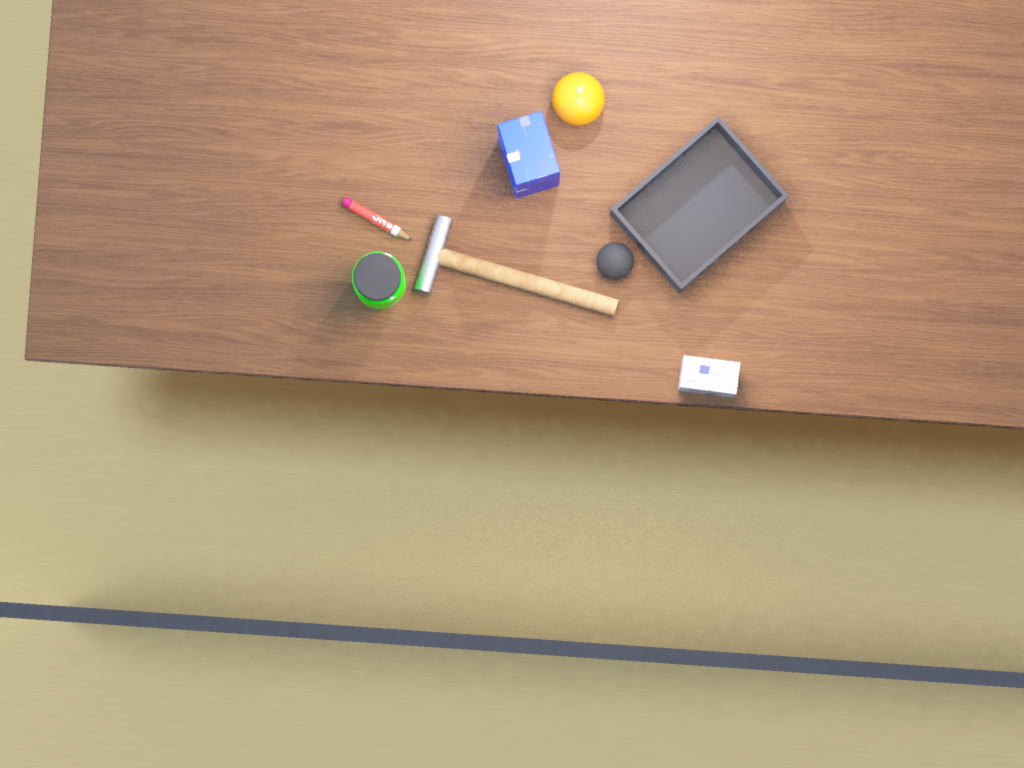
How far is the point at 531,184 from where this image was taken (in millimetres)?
5277

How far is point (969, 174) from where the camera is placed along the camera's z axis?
5.397 m

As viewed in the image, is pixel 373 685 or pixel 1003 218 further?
pixel 373 685

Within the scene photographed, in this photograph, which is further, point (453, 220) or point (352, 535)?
point (352, 535)

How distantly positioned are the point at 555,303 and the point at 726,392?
0.286 metres

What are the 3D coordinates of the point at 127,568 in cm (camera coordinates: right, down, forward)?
(-62.8, 30.1, 612.9)

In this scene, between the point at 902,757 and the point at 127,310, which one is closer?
the point at 127,310

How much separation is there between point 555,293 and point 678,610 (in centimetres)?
93.3

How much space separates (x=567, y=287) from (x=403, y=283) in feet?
0.789

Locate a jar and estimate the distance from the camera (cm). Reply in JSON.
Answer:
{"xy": [378, 280], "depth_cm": 527.2}

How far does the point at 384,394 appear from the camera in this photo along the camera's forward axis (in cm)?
614.7

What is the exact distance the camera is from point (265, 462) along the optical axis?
6140 mm

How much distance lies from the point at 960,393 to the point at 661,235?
484 mm

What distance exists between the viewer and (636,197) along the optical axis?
5.393 m

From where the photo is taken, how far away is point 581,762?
240.39 inches

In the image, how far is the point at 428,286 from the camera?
17.593ft

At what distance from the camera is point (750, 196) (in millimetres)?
5392

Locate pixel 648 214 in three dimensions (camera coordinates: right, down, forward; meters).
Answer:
(0.196, -0.244, 5.391)
